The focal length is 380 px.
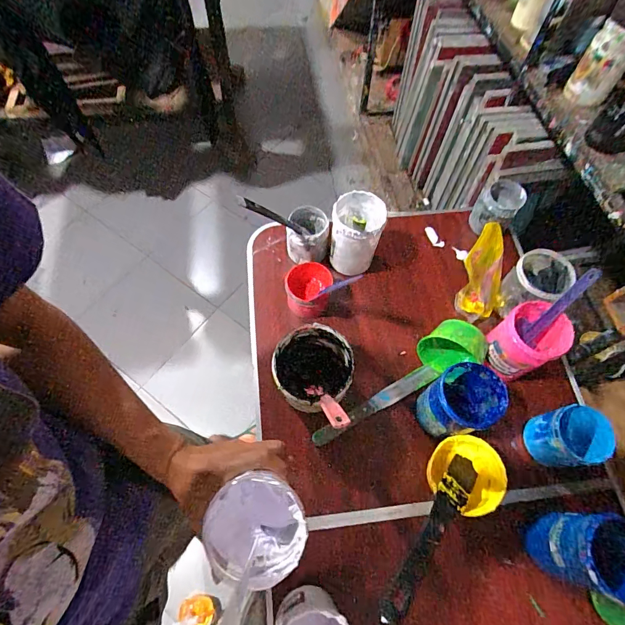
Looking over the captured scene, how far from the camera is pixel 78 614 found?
410 mm

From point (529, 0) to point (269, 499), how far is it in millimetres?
1430

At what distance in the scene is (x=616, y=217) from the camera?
832 millimetres

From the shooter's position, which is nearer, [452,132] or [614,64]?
[614,64]

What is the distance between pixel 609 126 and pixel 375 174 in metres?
1.05

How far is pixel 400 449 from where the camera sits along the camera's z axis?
662 mm

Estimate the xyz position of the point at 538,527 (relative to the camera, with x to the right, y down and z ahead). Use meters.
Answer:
(0.316, 0.300, 0.535)

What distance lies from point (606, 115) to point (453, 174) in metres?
0.54

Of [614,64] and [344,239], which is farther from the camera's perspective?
[614,64]

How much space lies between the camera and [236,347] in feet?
5.01

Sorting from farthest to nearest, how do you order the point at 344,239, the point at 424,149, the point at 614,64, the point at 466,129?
1. the point at 424,149
2. the point at 466,129
3. the point at 614,64
4. the point at 344,239

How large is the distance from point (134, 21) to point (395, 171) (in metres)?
1.14

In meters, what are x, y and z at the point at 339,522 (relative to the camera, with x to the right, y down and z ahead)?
(0.043, 0.335, 0.610)

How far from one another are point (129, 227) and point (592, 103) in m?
1.69

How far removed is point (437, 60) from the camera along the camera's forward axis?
55.57 inches

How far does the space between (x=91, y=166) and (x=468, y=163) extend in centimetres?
153.8

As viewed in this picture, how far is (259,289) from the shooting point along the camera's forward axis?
83.6cm

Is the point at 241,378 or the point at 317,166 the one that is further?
the point at 317,166

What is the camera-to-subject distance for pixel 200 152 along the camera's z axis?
5.555 ft

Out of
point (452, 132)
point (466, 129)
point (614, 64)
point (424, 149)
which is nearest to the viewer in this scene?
point (614, 64)

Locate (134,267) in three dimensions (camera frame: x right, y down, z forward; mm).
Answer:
(-785, -197, 1683)

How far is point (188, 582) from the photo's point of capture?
1161 mm

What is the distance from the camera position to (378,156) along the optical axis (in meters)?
1.77
